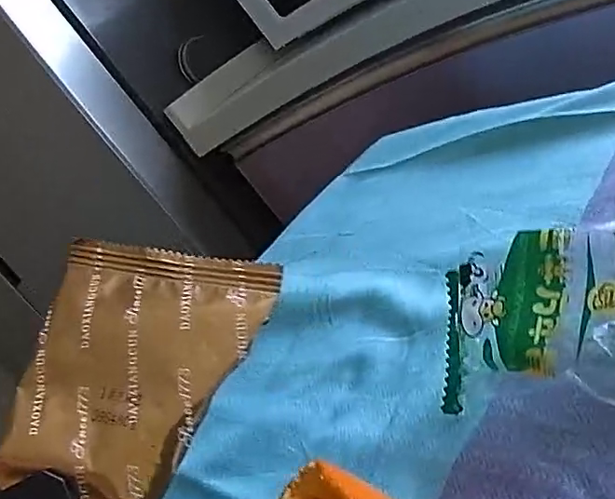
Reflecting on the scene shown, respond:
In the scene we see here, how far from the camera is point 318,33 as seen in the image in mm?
813

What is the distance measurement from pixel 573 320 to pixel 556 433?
0.03 metres

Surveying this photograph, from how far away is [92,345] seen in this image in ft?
0.59

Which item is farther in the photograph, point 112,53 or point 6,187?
point 6,187

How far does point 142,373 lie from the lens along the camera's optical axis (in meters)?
0.17

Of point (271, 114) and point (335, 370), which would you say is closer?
point (335, 370)

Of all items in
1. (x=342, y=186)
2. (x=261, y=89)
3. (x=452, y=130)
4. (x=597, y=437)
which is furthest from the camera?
(x=261, y=89)

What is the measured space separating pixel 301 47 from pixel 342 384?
26.36 inches

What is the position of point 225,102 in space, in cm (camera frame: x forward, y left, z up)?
(70.8, 10.7, 18.9)

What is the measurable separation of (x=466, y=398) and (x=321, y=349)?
88 millimetres

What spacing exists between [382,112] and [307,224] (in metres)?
0.28

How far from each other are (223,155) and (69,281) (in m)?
0.62

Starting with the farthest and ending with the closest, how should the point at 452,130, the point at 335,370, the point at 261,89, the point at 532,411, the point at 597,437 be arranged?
the point at 261,89, the point at 452,130, the point at 335,370, the point at 532,411, the point at 597,437

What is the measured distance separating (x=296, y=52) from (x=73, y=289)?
2.004 ft

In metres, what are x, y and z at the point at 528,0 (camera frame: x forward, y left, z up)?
(0.472, -0.182, 0.244)

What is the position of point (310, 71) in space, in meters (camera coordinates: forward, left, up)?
(0.616, 0.004, 0.199)

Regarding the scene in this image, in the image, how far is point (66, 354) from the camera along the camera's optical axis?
180 millimetres

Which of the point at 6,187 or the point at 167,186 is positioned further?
the point at 6,187

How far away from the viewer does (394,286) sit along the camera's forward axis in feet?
0.81

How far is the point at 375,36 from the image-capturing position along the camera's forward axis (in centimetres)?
55.9

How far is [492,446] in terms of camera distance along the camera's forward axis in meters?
0.14

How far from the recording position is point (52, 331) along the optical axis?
0.19m

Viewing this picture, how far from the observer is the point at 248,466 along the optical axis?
0.21 meters
